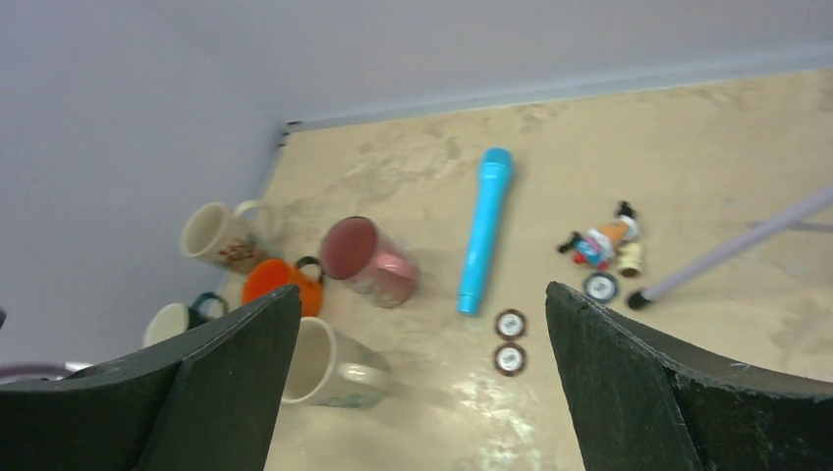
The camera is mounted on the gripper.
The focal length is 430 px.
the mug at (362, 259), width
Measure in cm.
7.5

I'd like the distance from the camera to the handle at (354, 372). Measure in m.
0.439

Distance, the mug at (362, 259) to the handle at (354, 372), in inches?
5.4

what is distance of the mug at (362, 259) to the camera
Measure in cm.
51.8

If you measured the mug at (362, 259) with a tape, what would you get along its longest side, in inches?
5.5

